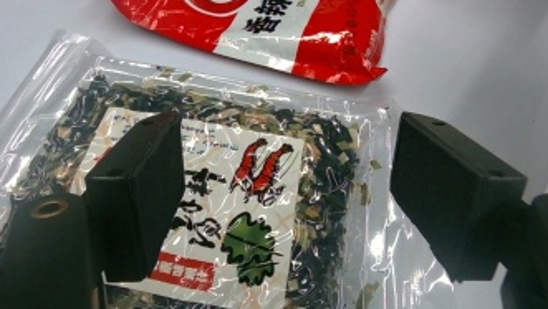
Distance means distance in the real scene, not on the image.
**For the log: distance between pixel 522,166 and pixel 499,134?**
Looks like 1.0 inches.

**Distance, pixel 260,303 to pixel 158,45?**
Estimated: 7.6 inches.

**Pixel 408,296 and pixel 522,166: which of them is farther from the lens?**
My answer is pixel 522,166.

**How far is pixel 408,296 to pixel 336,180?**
The distance is about 2.7 inches.

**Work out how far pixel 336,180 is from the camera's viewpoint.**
Pixel 336,180 sits about 8.0 inches away.

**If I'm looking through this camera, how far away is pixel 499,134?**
It's about 9.6 inches away.

